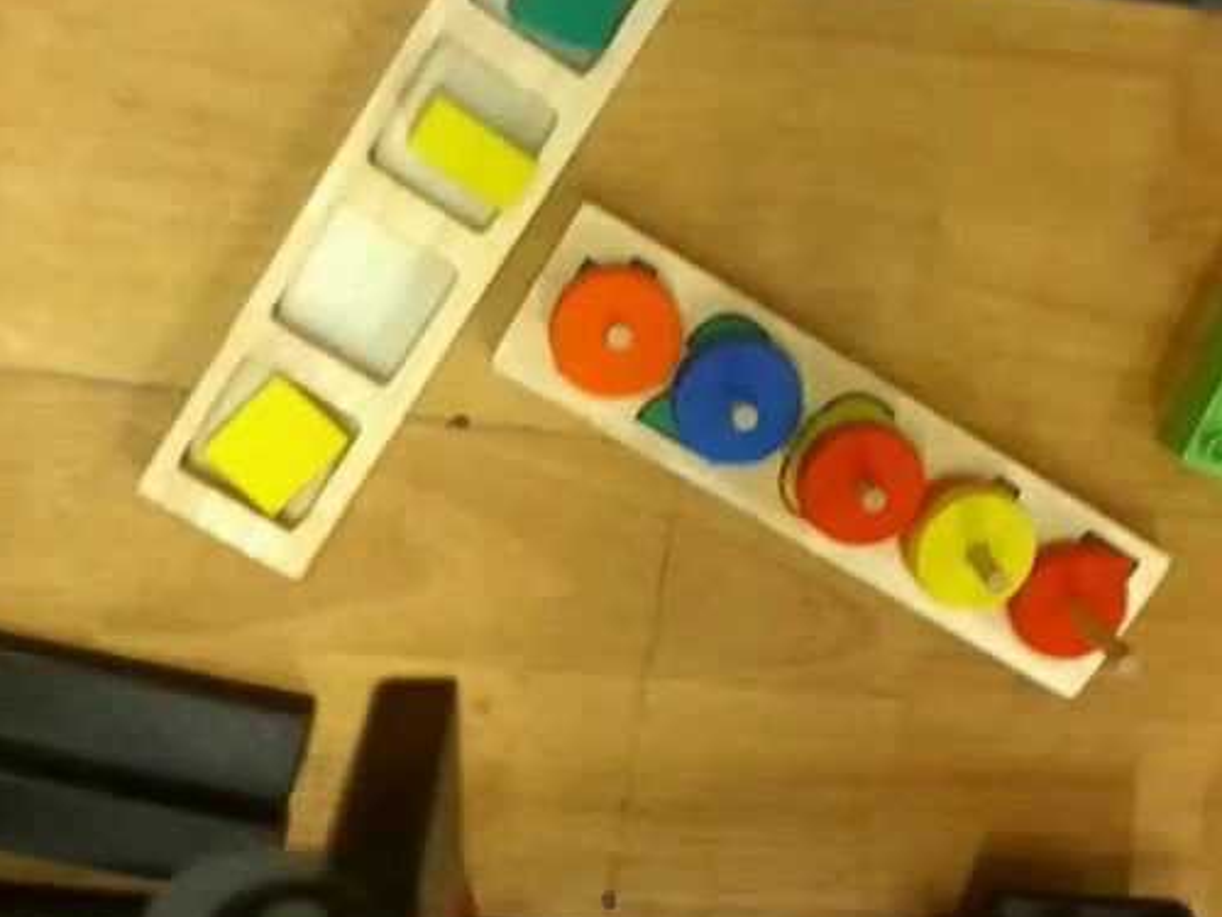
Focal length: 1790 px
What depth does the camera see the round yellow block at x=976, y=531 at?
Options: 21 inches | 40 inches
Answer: 21 inches
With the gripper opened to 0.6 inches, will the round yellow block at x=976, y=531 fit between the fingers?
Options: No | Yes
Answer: No
